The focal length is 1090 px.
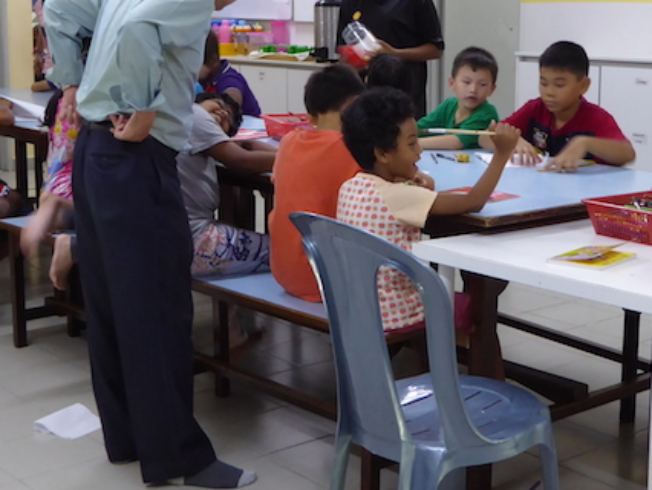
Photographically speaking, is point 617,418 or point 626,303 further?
point 617,418

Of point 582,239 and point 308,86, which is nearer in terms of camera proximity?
point 582,239

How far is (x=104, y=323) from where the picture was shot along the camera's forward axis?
2.87m

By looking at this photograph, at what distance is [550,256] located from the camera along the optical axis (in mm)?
2219

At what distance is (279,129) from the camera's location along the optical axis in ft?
12.9

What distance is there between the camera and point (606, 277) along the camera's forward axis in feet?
6.65

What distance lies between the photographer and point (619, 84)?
17.8 ft

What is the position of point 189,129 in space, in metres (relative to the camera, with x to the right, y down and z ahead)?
(-0.34, -0.29, 2.73)

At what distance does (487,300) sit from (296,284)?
1.94 feet

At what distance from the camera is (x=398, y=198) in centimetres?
246

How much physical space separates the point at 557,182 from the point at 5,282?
9.75 feet

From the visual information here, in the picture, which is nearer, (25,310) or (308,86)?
(308,86)

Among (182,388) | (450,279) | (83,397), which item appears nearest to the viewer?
(450,279)

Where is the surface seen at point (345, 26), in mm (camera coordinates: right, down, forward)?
(83, -958, 4737)

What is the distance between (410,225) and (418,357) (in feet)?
1.35

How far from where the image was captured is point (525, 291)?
4.73 metres

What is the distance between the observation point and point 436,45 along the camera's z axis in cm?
462

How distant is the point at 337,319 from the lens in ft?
7.00

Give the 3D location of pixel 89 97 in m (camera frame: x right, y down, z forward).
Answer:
(-0.55, -0.35, 2.60)

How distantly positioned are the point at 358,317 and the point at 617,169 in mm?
1537

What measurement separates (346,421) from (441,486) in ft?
1.39

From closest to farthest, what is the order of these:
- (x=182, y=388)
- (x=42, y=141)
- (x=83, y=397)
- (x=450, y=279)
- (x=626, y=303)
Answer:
(x=626, y=303) → (x=450, y=279) → (x=182, y=388) → (x=83, y=397) → (x=42, y=141)

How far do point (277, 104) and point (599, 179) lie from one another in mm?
4877
